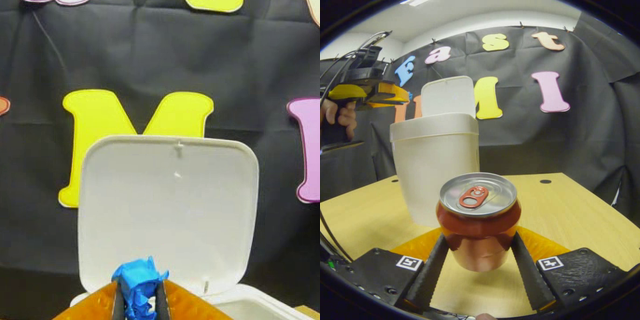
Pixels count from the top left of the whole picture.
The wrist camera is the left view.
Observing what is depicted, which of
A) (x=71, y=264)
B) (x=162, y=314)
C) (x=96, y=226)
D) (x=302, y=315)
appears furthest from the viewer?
(x=71, y=264)

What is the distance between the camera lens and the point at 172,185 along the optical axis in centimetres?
30.0

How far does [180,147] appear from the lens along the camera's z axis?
299 millimetres

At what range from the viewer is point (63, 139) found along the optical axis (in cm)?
63.3

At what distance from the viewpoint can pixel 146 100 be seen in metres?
0.678

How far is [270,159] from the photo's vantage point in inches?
26.73

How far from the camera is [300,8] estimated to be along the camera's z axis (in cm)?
77.4

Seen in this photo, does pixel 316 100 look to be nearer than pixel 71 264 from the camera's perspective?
No

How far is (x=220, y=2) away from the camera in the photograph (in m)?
0.746

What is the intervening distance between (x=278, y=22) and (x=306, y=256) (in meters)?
0.757

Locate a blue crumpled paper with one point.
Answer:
(139, 286)

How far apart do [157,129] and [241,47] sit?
0.364m

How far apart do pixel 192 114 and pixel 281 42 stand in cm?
38.0

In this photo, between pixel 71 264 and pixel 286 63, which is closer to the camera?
pixel 71 264

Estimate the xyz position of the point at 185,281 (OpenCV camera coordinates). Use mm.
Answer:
(30, 154, 306)

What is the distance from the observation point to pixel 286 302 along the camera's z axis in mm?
669

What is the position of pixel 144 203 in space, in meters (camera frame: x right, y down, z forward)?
(-0.016, 0.050, 0.295)

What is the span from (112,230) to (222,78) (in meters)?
0.567
